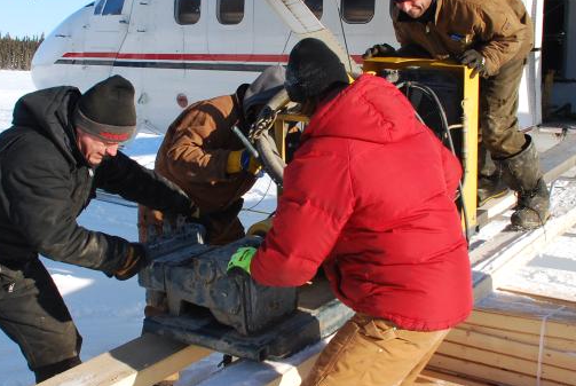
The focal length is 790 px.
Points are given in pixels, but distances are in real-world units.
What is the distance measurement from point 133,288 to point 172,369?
3.44 m

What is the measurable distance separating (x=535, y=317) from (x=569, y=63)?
752 cm

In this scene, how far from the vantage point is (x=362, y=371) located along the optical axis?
114 inches

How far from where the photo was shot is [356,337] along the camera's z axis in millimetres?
2952

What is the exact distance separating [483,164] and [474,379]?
7.15ft

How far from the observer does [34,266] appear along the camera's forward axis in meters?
3.89

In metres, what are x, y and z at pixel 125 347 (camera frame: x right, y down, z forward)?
(-0.73, 0.69, 3.61)

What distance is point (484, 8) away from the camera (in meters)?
4.81

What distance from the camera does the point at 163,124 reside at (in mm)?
10755

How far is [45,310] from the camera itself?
3.89 metres

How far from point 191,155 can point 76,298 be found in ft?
7.61

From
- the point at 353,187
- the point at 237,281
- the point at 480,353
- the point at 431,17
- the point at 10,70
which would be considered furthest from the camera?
the point at 10,70

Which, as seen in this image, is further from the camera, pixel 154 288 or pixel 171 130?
pixel 171 130

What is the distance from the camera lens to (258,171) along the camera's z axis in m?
4.89

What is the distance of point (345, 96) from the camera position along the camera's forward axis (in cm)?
288

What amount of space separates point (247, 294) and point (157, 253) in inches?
30.8

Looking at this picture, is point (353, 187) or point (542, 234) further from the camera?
point (542, 234)

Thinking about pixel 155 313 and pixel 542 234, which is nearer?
pixel 155 313

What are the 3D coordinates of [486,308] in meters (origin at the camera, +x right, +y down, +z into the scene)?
(1.01, 0.59, 4.04)

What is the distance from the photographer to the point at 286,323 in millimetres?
3572

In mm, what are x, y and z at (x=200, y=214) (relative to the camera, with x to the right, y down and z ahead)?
(-542, 134, 4992)

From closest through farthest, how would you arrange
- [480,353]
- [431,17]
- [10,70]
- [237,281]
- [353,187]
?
[353,187] < [237,281] < [480,353] < [431,17] < [10,70]

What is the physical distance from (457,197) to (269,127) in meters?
1.13
